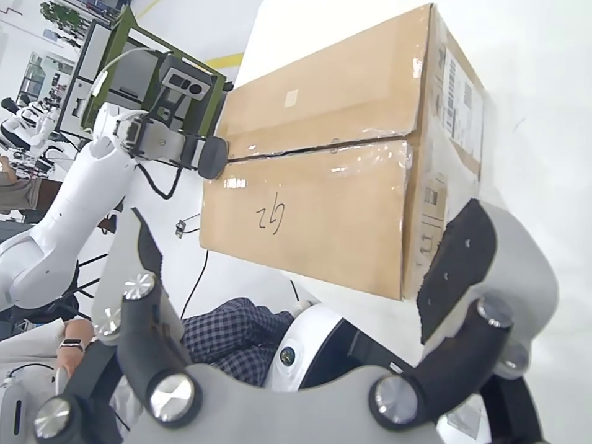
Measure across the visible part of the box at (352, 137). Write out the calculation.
True size ≈ 24.4 cm
Edge pixels: (319, 279), (379, 24)
Size in the image = √((379 − 319)² + (279 − 24)²) = 262 px
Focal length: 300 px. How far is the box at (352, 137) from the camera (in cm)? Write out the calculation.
Depth = focal length × true size ÷ size in the image = 300 × 24.4 ÷ 262 = 27.9 cm
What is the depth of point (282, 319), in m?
1.03
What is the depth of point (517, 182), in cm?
30.2
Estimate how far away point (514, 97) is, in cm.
32.0
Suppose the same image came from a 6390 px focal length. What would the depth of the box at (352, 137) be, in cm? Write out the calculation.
Depth = focal length × true size ÷ size in the image = 6390 × 24.4 ÷ 262 = 595.1 cm
